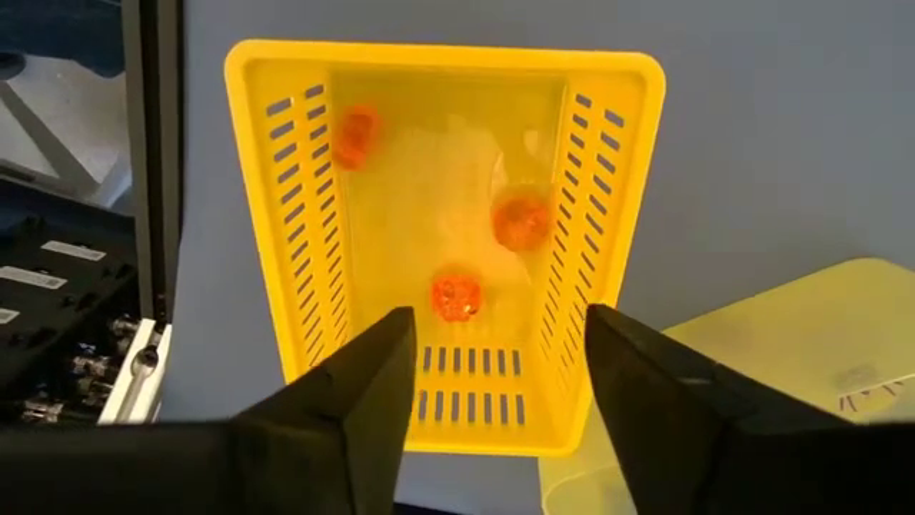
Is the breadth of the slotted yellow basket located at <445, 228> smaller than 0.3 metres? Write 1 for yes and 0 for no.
1

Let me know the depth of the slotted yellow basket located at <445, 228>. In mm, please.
200

